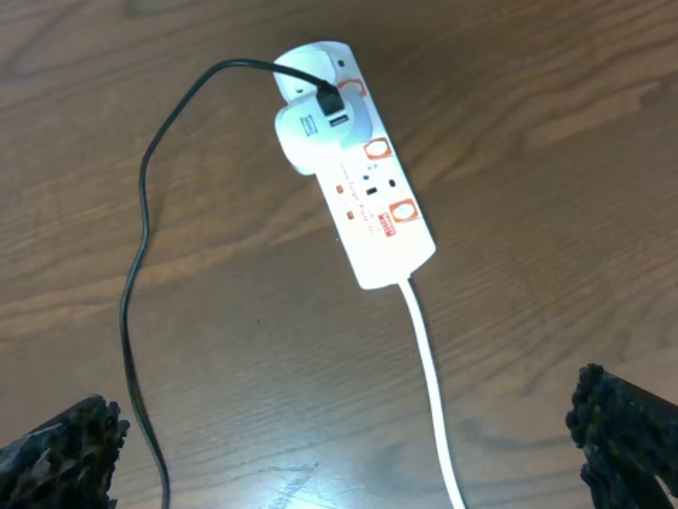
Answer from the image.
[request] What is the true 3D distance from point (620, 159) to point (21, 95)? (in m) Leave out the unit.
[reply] 0.525
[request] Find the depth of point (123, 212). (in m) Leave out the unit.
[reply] 0.392
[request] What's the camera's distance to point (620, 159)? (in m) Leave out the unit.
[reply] 0.370
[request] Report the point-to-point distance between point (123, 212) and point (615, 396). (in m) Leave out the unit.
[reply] 0.395
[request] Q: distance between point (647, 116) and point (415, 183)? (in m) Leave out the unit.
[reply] 0.193
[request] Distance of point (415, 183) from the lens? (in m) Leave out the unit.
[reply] 0.378
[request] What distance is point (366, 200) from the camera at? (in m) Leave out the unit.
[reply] 0.353
